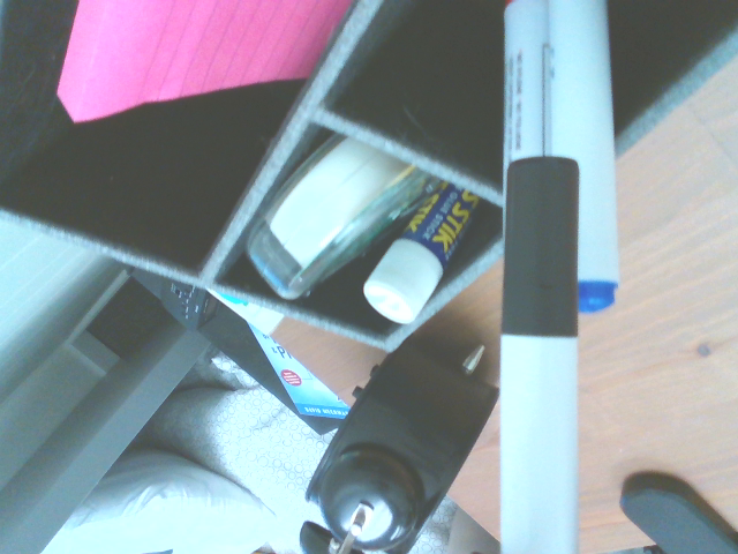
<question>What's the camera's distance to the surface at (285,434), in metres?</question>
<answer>1.032 metres.</answer>
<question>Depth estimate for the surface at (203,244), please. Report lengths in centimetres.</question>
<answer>25.7 centimetres.</answer>
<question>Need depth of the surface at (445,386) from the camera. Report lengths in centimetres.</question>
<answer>31.0 centimetres.</answer>
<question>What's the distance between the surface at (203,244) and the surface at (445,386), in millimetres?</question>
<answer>124 millimetres.</answer>
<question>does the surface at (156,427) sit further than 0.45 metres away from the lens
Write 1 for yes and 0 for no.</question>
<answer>1</answer>
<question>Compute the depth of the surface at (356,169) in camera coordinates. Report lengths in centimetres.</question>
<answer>20.5 centimetres.</answer>
